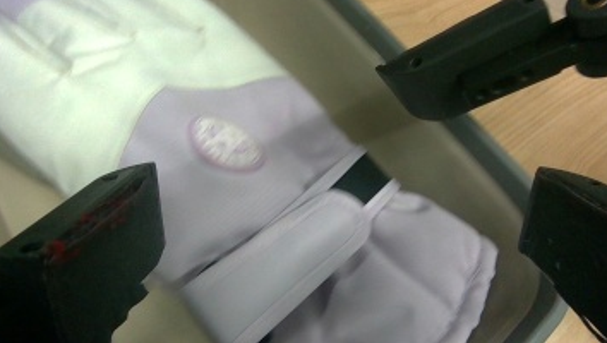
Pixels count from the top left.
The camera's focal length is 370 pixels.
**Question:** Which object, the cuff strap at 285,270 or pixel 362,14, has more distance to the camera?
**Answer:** Pixel 362,14, I'd say.

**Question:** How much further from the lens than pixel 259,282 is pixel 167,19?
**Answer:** It's 5.1 centimeters deeper.

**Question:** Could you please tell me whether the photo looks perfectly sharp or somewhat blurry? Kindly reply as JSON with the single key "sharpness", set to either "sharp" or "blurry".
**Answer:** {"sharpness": "blurry"}

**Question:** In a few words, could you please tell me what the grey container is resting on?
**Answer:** A wood-grain surface

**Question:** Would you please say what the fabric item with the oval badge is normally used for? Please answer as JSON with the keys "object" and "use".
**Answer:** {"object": "glove", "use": "covering and protecting the hand"}

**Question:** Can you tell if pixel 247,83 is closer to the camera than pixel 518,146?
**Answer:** Yes.

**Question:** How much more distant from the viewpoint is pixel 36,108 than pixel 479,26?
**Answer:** Looks like 5.3 centimeters.

